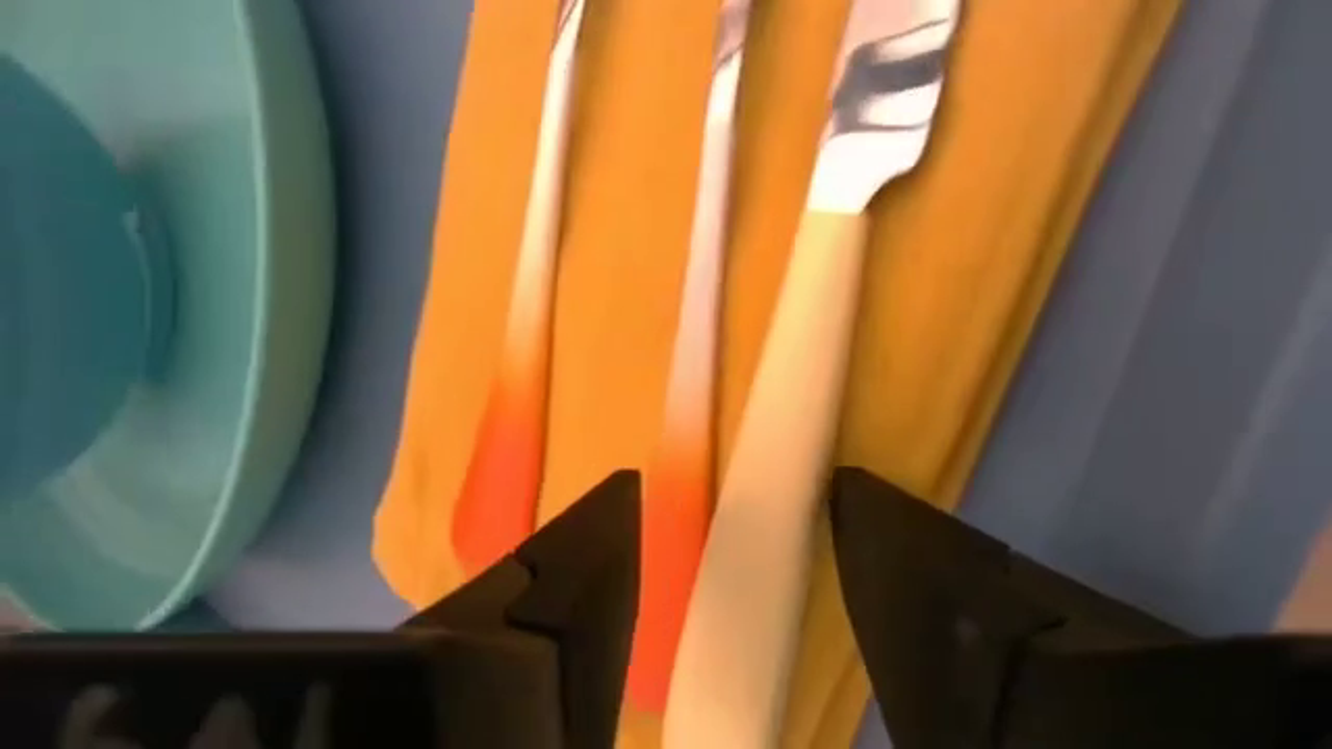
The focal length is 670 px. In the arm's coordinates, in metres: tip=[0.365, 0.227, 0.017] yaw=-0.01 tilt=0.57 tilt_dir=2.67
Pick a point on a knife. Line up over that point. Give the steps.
Knife: at (802, 396)
Going straight down, the gripper lands at: (734, 492)
Error right in the picture ≈ 0.010 m
Error up in the picture ≈ 0.016 m
Picture right, in the arm's axes = (cos(yaw), sin(yaw)) = (cos(-0.01), sin(-0.01)) = (1.000, -0.010)
Picture up, in the arm's axes = (-sin(yaw), cos(yaw)) = (0.010, 1.000)
Move = error right × picture right + error up × picture up = 0.010 × (1.000, -0.010) + 0.016 × (0.010, 1.000) = (0.010, 0.016) m
Goal = tip + move = (0.365, 0.227) + (0.010, 0.016) = (0.375, 0.243) m
Length of the move = √(0.010² + 0.016²) = 0.019 m
Lined up to begin with (within 0.02 m)? 0.019 < 0.02, so yes
